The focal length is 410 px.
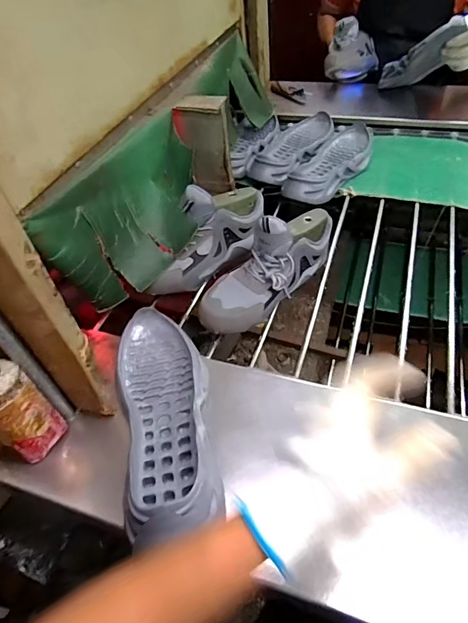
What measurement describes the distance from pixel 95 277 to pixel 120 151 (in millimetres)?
203

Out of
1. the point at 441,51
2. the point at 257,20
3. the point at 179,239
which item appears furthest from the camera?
the point at 257,20

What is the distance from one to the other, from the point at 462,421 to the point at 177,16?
2.604 feet

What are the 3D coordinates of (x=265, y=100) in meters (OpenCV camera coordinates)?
(0.084, -0.571, 1.076)

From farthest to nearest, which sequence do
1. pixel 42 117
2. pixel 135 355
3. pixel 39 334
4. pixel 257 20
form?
pixel 257 20 > pixel 135 355 > pixel 42 117 > pixel 39 334

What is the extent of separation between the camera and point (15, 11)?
431mm

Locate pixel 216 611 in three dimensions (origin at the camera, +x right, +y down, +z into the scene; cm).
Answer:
(-1.2, 20.0, 28.2)

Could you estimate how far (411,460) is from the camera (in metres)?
0.29

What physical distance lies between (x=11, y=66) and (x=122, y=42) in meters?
0.22

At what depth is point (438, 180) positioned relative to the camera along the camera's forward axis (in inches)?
35.38

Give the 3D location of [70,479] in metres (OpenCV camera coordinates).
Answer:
(-0.215, 0.219, 0.548)

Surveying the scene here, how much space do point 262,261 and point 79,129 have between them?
32.3cm

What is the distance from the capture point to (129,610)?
26.6cm

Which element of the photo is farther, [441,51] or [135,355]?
[441,51]

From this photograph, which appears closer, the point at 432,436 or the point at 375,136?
the point at 432,436

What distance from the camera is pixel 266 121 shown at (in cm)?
107.9

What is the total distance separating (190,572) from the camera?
10.95 inches

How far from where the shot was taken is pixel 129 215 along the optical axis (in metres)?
0.68

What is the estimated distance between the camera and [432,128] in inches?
40.40

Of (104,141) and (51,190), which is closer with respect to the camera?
(51,190)

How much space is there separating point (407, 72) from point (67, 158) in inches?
36.06

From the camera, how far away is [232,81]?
3.231 feet

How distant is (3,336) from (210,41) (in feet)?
2.52
